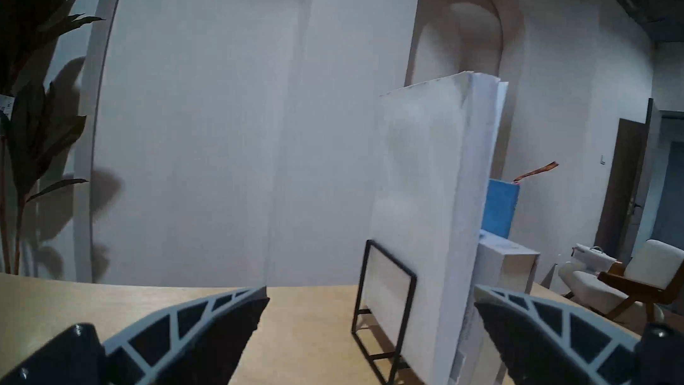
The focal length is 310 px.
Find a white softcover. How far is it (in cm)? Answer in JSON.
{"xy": [437, 126], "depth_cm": 26.7}
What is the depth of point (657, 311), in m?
1.766
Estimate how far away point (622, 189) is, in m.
3.095
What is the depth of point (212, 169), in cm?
131.5
